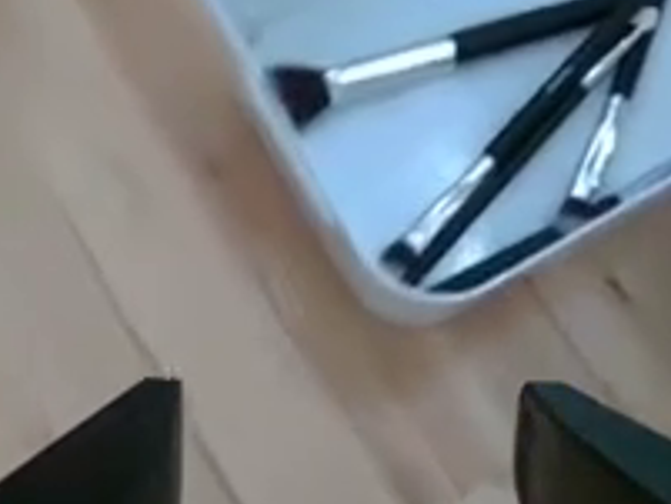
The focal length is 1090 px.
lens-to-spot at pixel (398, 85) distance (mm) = 389
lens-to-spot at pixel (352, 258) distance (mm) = 310
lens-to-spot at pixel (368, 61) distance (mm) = 383
